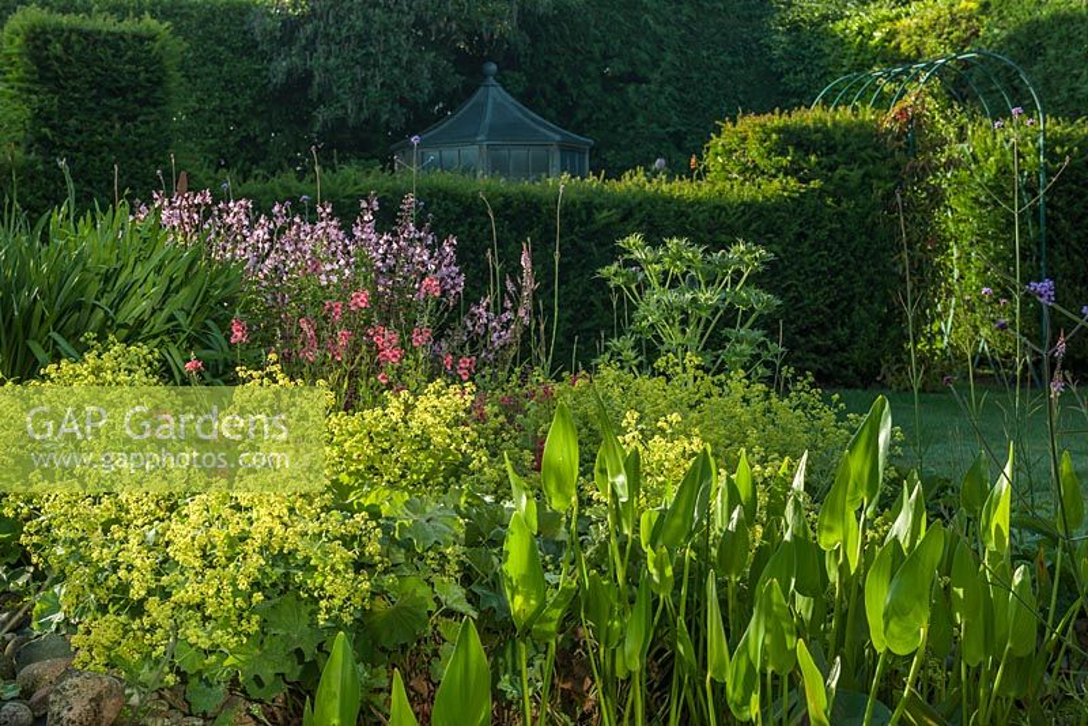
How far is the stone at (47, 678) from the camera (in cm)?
254.3
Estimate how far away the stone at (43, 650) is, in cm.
267.8
